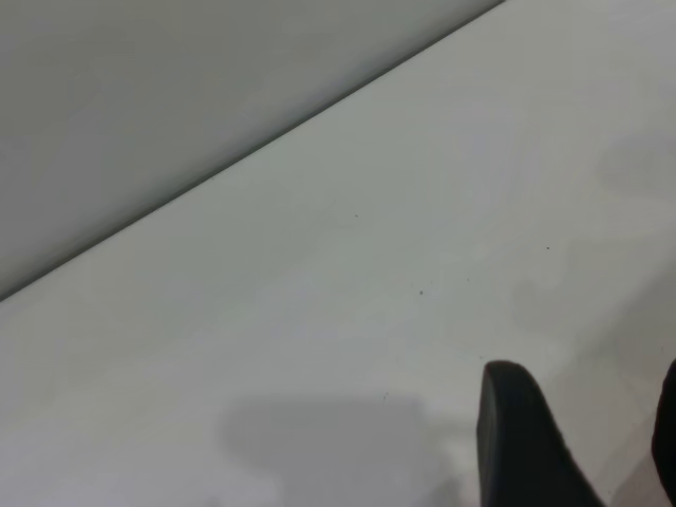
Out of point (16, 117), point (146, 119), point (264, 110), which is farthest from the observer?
point (264, 110)

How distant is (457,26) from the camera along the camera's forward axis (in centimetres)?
43.7

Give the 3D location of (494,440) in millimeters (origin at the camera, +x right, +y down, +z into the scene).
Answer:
(22, 26, 94)

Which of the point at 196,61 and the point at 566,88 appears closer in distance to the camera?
the point at 196,61

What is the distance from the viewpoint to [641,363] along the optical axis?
338 mm

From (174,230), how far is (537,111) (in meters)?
0.225

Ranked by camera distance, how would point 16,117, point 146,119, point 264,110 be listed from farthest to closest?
1. point 264,110
2. point 146,119
3. point 16,117

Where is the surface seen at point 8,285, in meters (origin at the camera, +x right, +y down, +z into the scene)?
(-0.195, 0.014, 0.379)

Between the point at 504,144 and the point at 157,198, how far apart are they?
21.1 cm

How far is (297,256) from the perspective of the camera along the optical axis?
14.34 inches

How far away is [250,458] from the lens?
0.328 m

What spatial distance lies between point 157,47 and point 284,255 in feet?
0.414

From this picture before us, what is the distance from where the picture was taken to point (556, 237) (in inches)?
14.25

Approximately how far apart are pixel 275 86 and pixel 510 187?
148 millimetres

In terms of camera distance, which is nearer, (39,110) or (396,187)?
(39,110)

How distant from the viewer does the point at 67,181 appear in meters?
0.338

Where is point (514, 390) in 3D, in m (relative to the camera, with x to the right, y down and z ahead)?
(0.029, 0.022, 0.110)

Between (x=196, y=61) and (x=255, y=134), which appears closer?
(x=196, y=61)

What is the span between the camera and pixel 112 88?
305 mm

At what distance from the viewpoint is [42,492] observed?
1.073 feet

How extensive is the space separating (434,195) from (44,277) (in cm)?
22.8

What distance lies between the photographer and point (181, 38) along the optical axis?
0.306 metres

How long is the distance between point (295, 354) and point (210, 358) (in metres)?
0.045
